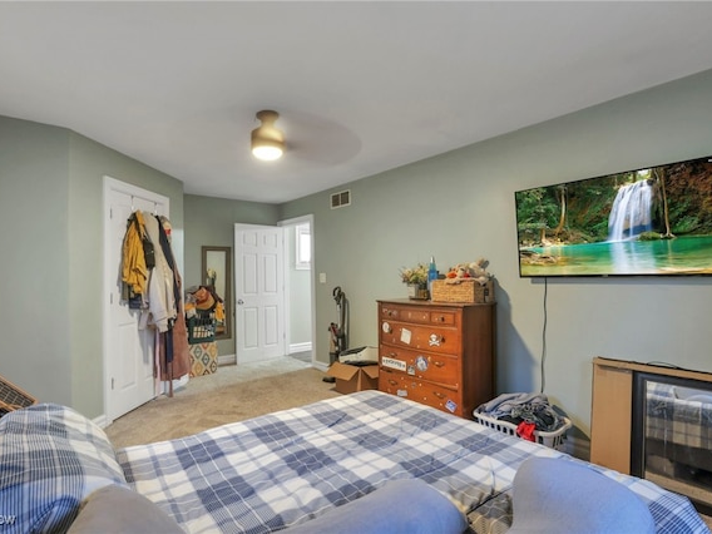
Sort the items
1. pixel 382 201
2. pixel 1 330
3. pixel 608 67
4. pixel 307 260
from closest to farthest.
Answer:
pixel 608 67 → pixel 1 330 → pixel 382 201 → pixel 307 260

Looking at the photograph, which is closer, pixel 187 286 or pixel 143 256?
pixel 143 256

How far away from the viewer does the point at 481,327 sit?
3051 mm

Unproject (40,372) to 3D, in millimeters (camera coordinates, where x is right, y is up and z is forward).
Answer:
(-2314, -777, 2714)

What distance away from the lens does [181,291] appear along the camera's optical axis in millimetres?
4118

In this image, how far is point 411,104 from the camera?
2547mm

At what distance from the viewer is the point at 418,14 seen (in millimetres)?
1658

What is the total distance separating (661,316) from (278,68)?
106 inches

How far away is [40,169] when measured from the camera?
2.73 meters

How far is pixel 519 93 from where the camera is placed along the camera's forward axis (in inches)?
95.1

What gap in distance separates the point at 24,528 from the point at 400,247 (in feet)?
11.6

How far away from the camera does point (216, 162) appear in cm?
373

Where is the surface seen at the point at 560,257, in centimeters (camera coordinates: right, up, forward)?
(145, 7, 271)

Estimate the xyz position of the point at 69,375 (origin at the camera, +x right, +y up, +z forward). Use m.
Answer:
(-2.19, -0.83, 2.84)

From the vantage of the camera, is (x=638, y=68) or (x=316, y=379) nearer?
(x=638, y=68)

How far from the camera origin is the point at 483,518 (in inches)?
42.4

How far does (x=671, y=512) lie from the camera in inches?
43.7

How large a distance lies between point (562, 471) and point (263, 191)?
4675mm

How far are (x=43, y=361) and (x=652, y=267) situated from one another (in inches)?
163

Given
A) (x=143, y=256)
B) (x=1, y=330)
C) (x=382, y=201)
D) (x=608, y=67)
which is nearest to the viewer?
(x=608, y=67)

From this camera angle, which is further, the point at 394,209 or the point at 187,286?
the point at 187,286

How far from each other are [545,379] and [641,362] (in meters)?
0.64

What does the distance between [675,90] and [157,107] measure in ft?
10.6
